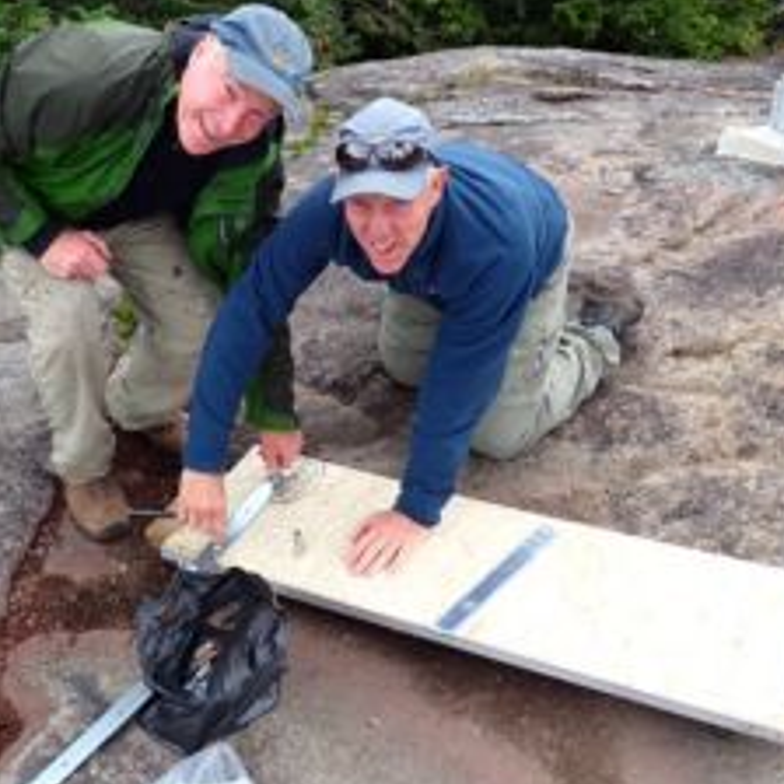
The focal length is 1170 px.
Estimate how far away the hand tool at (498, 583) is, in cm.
306.2
